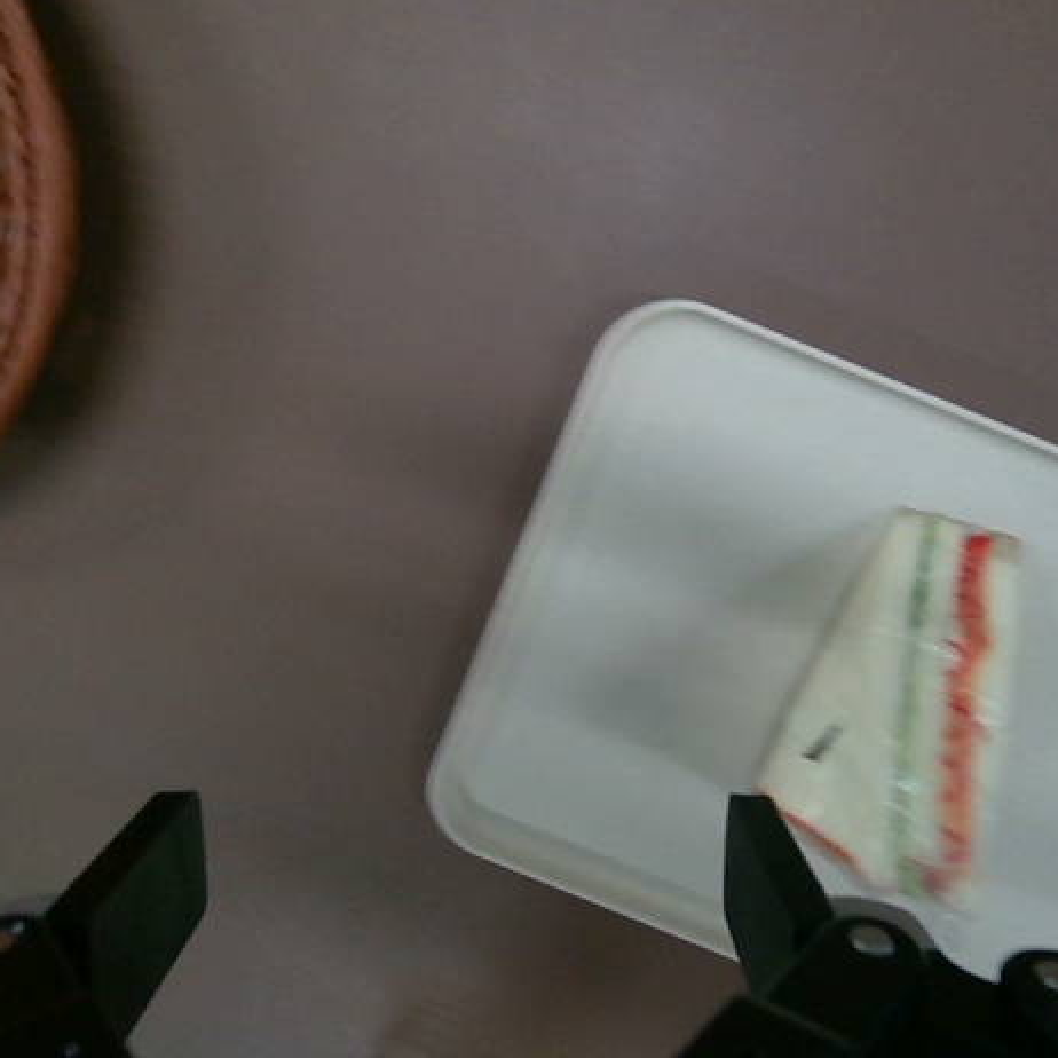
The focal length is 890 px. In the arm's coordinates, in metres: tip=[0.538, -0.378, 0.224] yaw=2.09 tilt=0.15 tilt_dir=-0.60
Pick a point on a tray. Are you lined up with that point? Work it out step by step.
Tray: pixel (715, 555)
Going straight down, the gripper lands at: (575, 525)
Gap right in the image: about 0.059 m
Gap up in the image: about -0.012 m
Image right, in the arm's axes = (cos(yaw), sin(yaw)) = (cos(2.09), sin(2.09)) = (-0.496, 0.868)
Image up, in the arm's axes = (-sin(yaw), cos(yaw)) = (-0.868, -0.496)
Move = gap right * image right + gap up * image up = 0.059 * (-0.496, 0.868) + (-0.012) * (-0.868, -0.496) = (-0.019, 0.057) m
Goal = tip + move = (0.538, -0.378) + (-0.019, 0.057) = (0.519, -0.321) m
Length of the move = sqrt((-0.019)^2 + 0.057^2) = 0.060 m
Lined up (within 0.02 m)? 0.060 >= 0.02, so no
